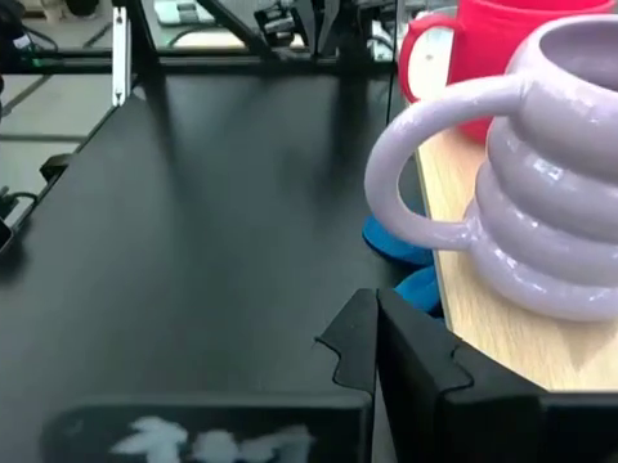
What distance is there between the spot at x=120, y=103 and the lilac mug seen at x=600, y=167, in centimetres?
71.0
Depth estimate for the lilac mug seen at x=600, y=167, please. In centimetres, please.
12.9
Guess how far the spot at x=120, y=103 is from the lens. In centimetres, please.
68.7
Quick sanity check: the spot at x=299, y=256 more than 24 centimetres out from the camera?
yes
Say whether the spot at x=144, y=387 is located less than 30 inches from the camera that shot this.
yes
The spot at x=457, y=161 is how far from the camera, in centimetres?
28.1
